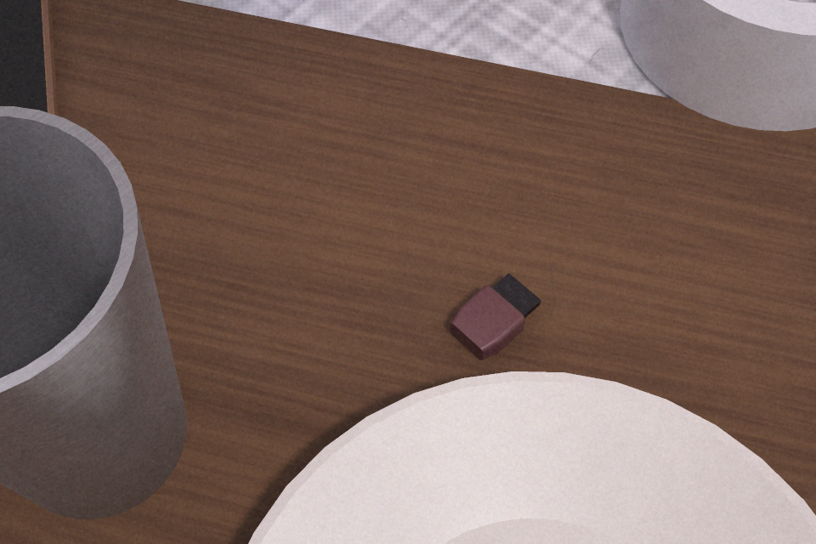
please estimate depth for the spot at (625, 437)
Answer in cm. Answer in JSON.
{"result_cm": 28.3}
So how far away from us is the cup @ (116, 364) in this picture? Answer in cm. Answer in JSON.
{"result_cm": 22.0}
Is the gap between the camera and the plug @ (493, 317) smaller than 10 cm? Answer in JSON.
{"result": false}
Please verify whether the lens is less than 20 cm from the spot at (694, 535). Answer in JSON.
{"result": false}
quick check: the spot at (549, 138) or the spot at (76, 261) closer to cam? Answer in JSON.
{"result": "spot at (76, 261)"}
